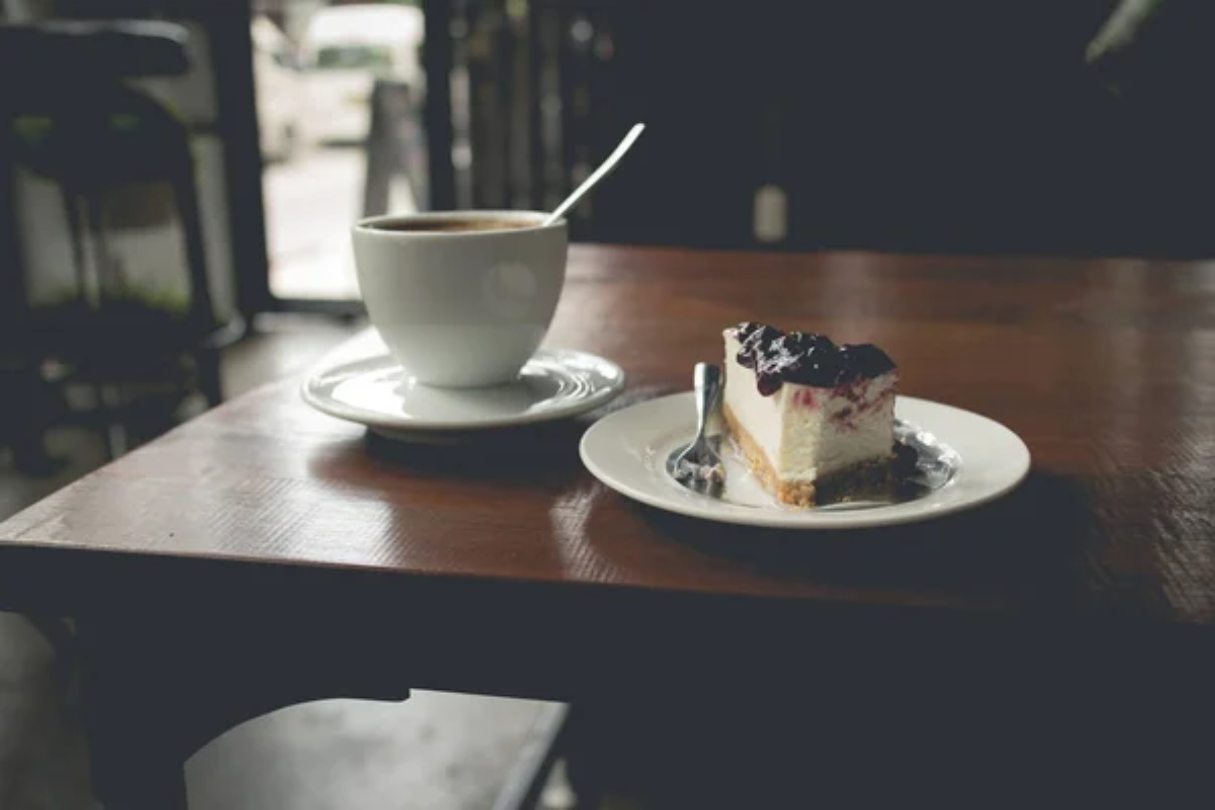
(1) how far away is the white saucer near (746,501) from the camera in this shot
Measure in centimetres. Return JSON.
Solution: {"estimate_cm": 69.3}
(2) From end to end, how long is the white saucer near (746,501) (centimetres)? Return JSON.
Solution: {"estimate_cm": 17.7}
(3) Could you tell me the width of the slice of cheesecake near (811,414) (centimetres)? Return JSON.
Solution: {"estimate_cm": 6.9}
